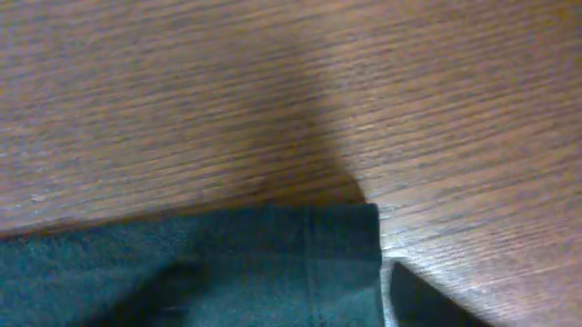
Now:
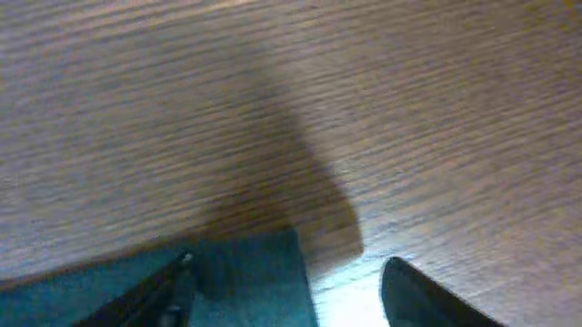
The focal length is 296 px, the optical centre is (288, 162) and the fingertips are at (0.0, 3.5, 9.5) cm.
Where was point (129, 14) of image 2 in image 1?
out of view
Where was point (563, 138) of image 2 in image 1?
out of view
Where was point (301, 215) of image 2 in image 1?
[361, 172]
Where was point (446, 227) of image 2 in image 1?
[515, 197]
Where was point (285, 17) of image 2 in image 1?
out of view
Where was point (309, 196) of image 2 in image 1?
[371, 153]
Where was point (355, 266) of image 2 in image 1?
[413, 229]
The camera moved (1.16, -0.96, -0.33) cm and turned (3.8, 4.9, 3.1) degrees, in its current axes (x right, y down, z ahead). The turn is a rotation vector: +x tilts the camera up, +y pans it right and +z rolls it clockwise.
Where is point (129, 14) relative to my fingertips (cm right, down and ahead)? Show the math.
In image 1: out of view, so can't triangulate
Estimated depth ≈ 9.4 cm
Right of the camera = (x − centre x) × depth ÷ focal length = (129 − 288) × 9.4 ÷ 296 = -5.0 cm
Down from the camera = (y − centre y) × depth ÷ focal length = (14 − 162) × 9.4 ÷ 296 = -4.7 cm
From the fingertips = (right, down, depth) − fingertips = (-5.0, -4.7, 9.4) − (0.0, 3.5, 9.5) = (-5.0, -8.2, -0.1) cm
Between the fingers? no
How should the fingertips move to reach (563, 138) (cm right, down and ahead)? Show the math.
In image 1: out of view, so can't triangulate
Estimated depth ≈ 12.0 cm
Right of the camera ≈ 11.3 cm
Down from the camera ≈ -1.0 cm
From the fingertips = (right, down, depth) − fingertips = (11.3, -1.0, 12.0) − (0.0, 3.5, 9.5) = (11.3, -4.5, 2.5) cm
Between the fingers? no
